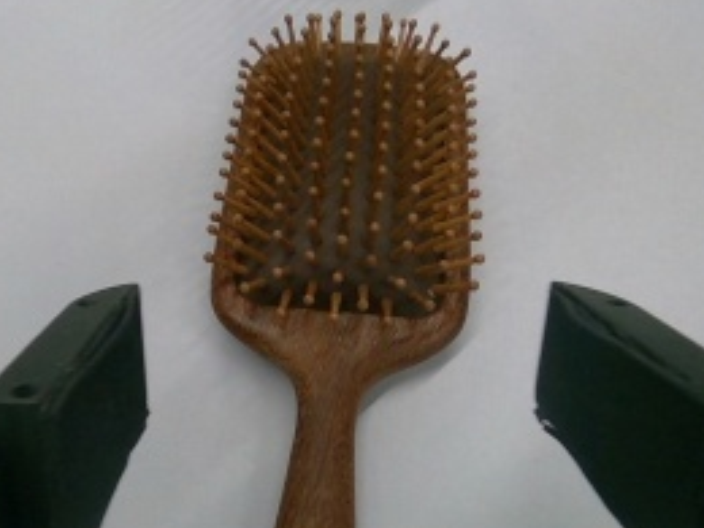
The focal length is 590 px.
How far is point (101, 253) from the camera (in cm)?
21.0
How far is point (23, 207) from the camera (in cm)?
22.1
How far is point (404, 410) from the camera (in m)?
0.180
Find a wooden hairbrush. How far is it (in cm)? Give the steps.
Location: (339, 258)
Endpoints: (217, 312), (464, 312)
Apparent size = 464 - 217 = 247 px
True size ≈ 7.5 cm
Depth = focal length · true size / apparent size = 590 · 7.5 / 247 = 17.9 cm
